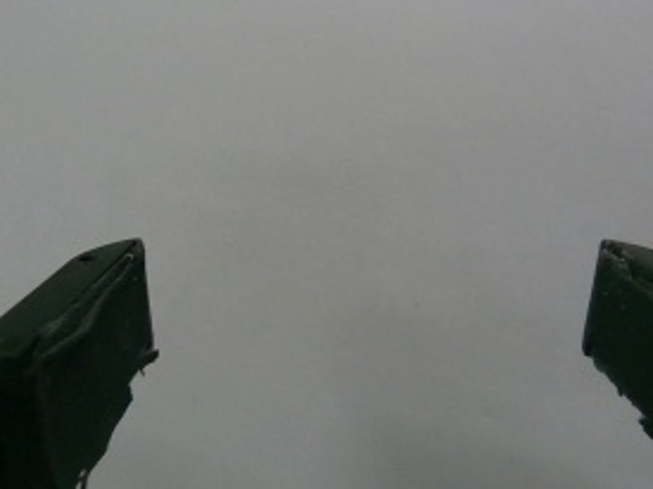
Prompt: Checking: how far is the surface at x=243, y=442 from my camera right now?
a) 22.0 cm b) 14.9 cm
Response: b

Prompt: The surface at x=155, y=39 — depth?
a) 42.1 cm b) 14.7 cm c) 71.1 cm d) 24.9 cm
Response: d

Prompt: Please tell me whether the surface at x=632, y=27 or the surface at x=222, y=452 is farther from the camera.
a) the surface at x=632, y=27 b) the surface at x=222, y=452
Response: a

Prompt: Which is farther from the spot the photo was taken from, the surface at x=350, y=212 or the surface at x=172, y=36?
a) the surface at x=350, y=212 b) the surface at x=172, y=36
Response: b

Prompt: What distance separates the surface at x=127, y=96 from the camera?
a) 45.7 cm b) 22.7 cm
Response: b

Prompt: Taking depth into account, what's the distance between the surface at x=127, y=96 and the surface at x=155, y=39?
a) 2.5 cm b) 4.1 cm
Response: b

